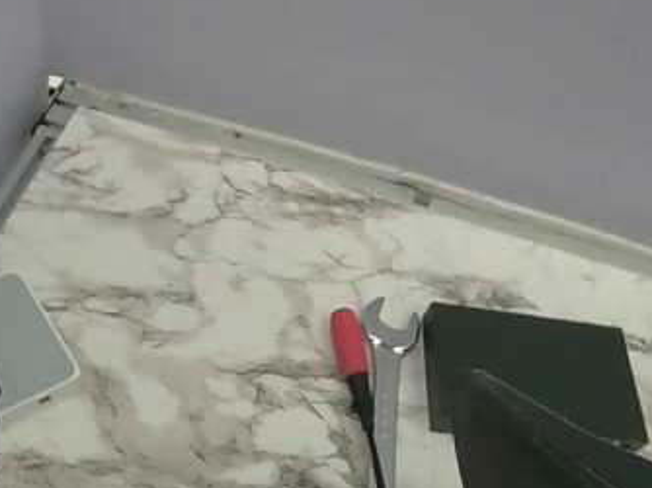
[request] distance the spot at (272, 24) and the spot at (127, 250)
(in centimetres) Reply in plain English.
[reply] Straight-line distance, the spot at (272, 24) to the spot at (127, 250): 22.2 centimetres.
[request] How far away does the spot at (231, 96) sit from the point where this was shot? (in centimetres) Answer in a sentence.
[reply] Looking through the camera, the spot at (231, 96) is about 70.6 centimetres away.
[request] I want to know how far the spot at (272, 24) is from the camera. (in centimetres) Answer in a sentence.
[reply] The spot at (272, 24) sits 64.2 centimetres from the camera.
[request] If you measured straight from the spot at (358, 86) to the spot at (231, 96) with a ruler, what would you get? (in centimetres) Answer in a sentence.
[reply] Going straight from the spot at (358, 86) to the spot at (231, 96) covers 11.9 centimetres.
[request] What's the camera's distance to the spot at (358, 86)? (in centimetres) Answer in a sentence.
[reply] In camera coordinates, the spot at (358, 86) has a depth of 67.2 centimetres.
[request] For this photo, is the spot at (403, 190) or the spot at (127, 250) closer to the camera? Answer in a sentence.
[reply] Weighing the spot at (403, 190) against the spot at (127, 250) for camera distance, the nearer is the spot at (127, 250).
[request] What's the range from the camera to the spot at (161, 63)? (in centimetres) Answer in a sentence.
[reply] The z-distance from the camera to the spot at (161, 63) is 69.4 centimetres.
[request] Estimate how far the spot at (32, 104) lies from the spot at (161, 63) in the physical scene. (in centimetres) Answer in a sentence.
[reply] The real-world distance between the spot at (161, 63) and the spot at (32, 104) is approximately 12.8 centimetres.
